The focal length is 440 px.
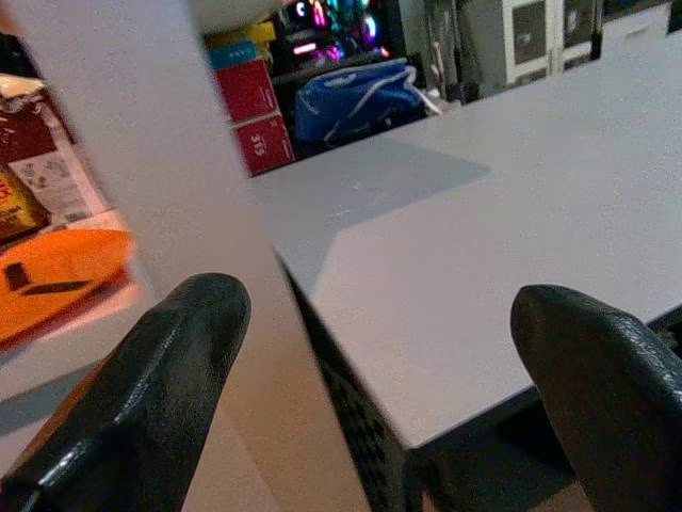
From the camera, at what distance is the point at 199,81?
0.27 m

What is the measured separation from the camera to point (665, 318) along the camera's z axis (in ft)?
0.90

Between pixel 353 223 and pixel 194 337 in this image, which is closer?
pixel 194 337

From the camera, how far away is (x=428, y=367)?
286 mm

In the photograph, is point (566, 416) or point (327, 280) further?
point (327, 280)

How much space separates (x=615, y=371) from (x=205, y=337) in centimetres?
6.8

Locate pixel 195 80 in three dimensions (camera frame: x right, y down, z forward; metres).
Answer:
(-0.094, -0.110, 0.271)

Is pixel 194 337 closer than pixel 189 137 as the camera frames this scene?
Yes

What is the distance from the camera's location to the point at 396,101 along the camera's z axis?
93.8 cm

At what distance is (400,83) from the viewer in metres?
0.94

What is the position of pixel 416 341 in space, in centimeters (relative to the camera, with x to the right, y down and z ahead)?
(4.9, 6.0, 31.1)

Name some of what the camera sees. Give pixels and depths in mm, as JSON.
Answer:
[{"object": "pale partition", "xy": [117, 117], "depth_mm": 267}]

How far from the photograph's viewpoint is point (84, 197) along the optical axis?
58.8 cm

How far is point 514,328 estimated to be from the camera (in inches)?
4.13

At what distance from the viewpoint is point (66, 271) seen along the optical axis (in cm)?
37.4

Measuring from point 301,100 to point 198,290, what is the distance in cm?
91.9

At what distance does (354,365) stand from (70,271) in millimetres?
258

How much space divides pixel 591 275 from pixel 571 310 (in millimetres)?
287
